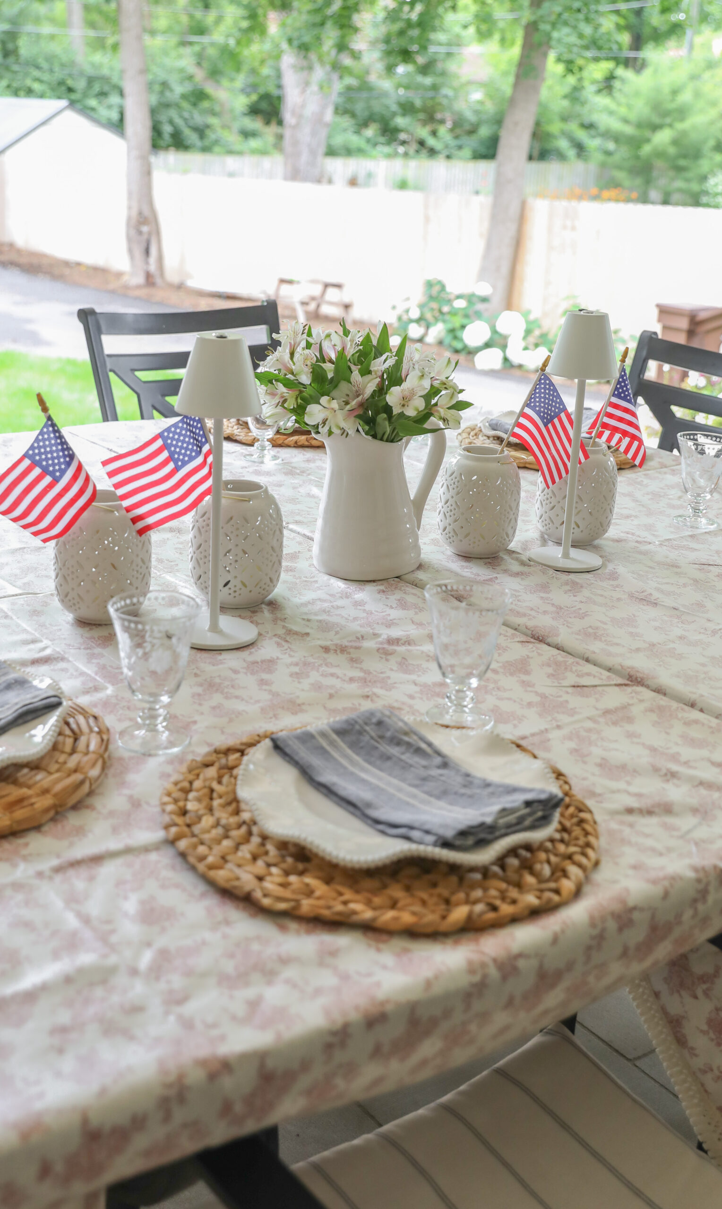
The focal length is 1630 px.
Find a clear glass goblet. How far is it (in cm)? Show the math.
Location: (154, 663)
Edges: (152, 754), (154, 591)
Size in pixels = √((154 - 152)² + (754 - 591)²) = 163 px
Physical size ≈ 15.9 cm
Distance from the camera = focal length · physical size / size in pixels = 1630 · 15.9 / 163 = 159.0 cm
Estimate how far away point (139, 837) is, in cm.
148.5
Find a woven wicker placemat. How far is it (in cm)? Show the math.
Location: (368, 890)
Edges: (168, 832), (578, 890)
Size in pixels = √((578 - 168)² + (890 - 832)²) = 414 px
Physical size ≈ 36.2 cm
Distance from the camera = focal length · physical size / size in pixels = 1630 · 36.2 / 414 = 142.5 cm
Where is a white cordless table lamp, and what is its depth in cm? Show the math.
Location: (219, 402)
Edges: (219, 331), (219, 648)
Size in pixels = 648 - 331 = 317 px
Physical size ≈ 35.3 cm
Distance from the camera = focal length · physical size / size in pixels = 1630 · 35.3 / 317 = 181.5 cm
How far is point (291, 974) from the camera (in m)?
1.322
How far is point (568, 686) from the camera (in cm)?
183.9
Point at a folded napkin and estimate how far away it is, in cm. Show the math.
Location: (409, 782)
Edges: (271, 736), (542, 826)
Size in pixels = √((542 - 271)² + (826 - 736)²) = 286 px
Physical size ≈ 26.2 cm
Distance from the camera = focal length · physical size / size in pixels = 1630 · 26.2 / 286 = 149.3 cm
